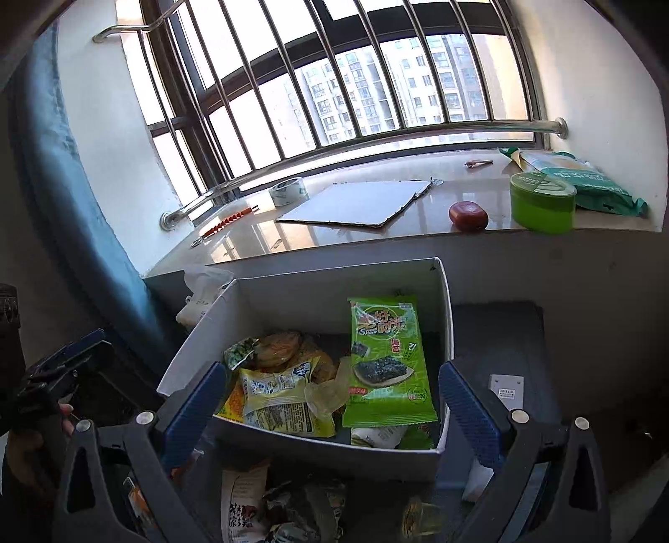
Q1. How far from the camera would you say the green tub at x=542, y=203 is? Report lengths in centimetres.
A1. Approx. 21.6 centimeters

Q2. What distance separates the white open box at x=318, y=453 from the camera? Report lengths in centimetres.
A2. Approx. 16.6 centimeters

Q3. Looking at this photo, what's the depth of pixel x=458, y=452? Report lengths in centimetres.
A3. Approx. 19.8 centimeters

Q4. What depth would a depth sensor at the camera report for the green seaweed packet at x=387, y=372? Report lengths in centimetres.
A4. Approx. 21.9 centimeters

Q5. How far from the camera would you say pixel x=221, y=429 is? Report lengths in centimetres.
A5. Approx. 21.2 centimeters

Q6. What's the distance to pixel x=444, y=169 from the camera position? Report lengths in centimetres.
A6. Approx. 51.0 centimeters

Q7. At what distance from the camera does pixel x=381, y=206 appear? Report lengths in centimetres.
A7. Approx. 41.0 centimeters

Q8. Along the viewing direction, how far away is pixel x=284, y=384? Report lengths in centimetres.
A8. Approx. 27.6 centimeters

